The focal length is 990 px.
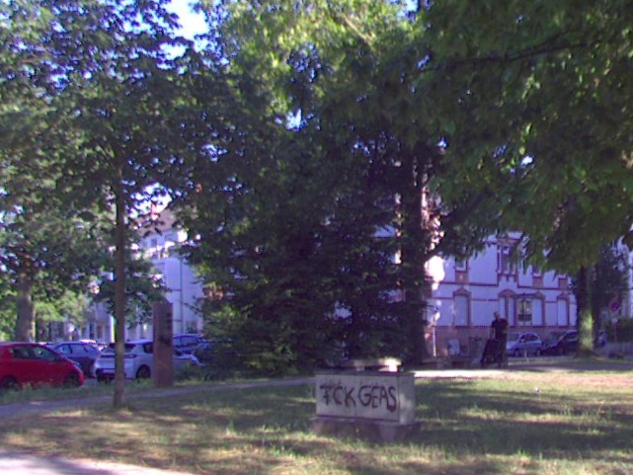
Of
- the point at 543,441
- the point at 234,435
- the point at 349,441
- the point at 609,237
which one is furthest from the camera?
the point at 609,237

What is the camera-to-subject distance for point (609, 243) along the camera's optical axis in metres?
23.1

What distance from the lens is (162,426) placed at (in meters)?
13.3

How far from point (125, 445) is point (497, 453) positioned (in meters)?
4.57

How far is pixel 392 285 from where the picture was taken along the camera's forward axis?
94.8 ft

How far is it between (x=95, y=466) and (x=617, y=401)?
8.56 m

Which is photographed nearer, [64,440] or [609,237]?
[64,440]

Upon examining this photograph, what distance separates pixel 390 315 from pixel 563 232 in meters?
6.21

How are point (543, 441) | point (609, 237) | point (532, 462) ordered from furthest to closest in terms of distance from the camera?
point (609, 237)
point (543, 441)
point (532, 462)

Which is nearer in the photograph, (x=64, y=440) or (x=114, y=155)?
(x=64, y=440)

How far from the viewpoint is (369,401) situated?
35.7ft

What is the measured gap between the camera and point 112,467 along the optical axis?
9935 millimetres

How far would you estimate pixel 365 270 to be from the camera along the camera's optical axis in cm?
2747

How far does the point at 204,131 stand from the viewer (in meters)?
17.5

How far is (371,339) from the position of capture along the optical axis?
27.9 metres

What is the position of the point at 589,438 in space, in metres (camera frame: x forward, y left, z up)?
(9.83, -2.82, -2.02)

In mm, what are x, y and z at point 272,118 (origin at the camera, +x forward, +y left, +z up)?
(15494, 628, 1747)

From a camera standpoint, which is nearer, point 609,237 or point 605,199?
point 605,199

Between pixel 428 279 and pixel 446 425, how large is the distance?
18.0 metres

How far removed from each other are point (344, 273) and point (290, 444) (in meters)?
18.0

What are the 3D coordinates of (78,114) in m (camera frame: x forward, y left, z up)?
(15.24, 3.43, 1.73)

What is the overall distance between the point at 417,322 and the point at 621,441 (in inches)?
801

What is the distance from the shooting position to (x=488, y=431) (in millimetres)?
10452
